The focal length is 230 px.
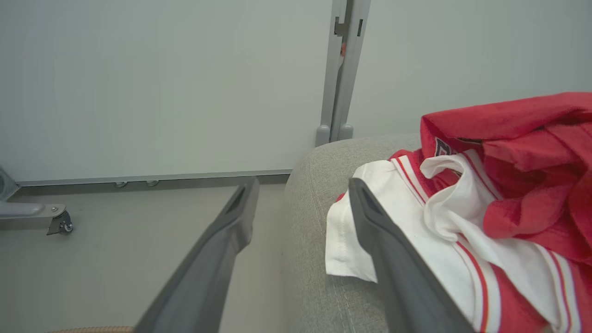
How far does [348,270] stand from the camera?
7.24 inches

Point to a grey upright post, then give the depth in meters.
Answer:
(339, 69), 0.550 meters

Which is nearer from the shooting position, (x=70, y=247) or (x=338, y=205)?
(x=338, y=205)

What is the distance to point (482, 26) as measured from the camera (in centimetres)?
50.2

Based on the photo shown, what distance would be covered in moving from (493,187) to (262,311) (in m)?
0.46

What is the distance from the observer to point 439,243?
6.03 inches

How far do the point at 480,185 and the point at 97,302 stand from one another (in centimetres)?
68.1

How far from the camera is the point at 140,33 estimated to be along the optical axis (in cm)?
44.1

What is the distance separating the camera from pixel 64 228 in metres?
0.56

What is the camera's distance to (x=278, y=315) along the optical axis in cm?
45.3

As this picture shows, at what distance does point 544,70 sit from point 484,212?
2.467ft

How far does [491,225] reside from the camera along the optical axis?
14.2 cm

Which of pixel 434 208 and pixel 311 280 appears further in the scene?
pixel 311 280

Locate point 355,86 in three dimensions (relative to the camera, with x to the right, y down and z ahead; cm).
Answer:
(14.9, -19.8, 56.9)

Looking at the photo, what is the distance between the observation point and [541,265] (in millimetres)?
125

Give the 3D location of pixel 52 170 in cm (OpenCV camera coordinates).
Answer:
(-67.5, 1.5, 59.8)

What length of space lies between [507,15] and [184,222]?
0.94m

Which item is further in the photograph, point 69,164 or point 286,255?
point 69,164
